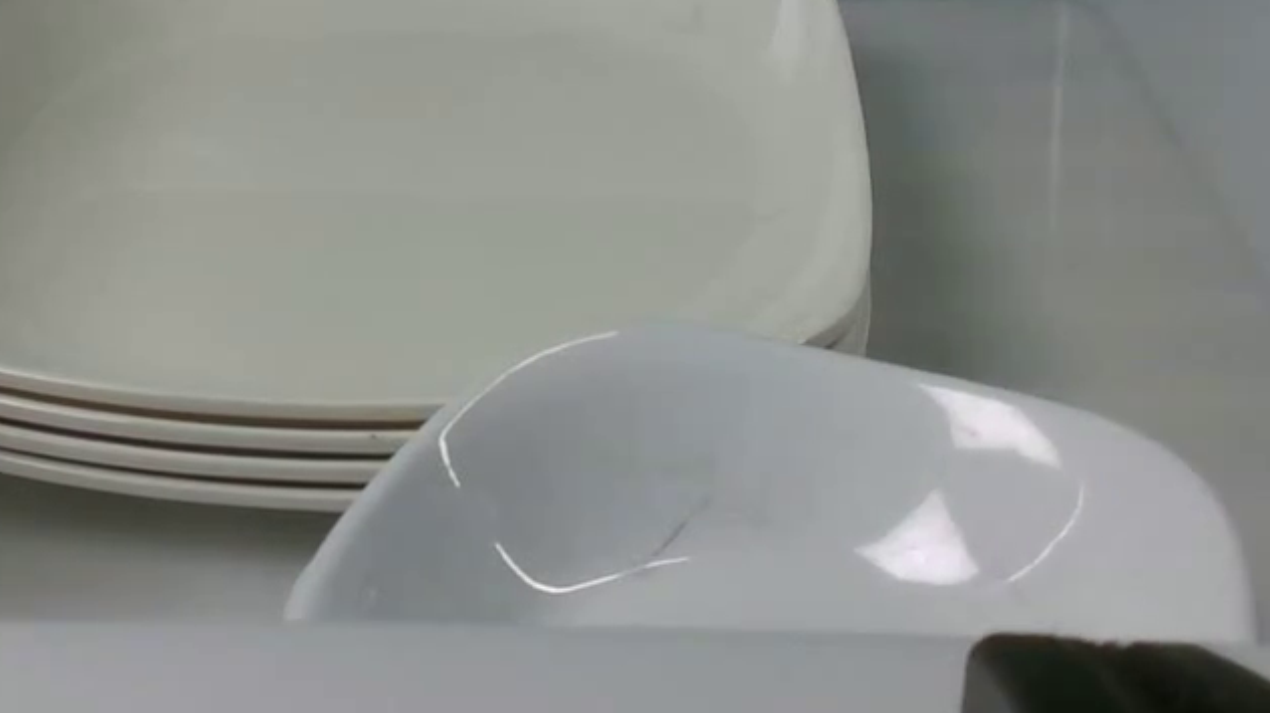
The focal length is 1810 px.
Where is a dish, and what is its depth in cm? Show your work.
Pixel: (782, 487)
Endpoints: (379, 472), (1213, 492)
Size in the image = √((1213 - 379)² + (492 - 472)²) = 834 px
True size ≈ 12.2 cm
Distance from the camera = focal length × true size / size in the image = 1810 × 12.2 / 834 = 26.5 cm
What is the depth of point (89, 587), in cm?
36.8
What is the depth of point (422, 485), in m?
0.275
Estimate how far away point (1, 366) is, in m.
0.362
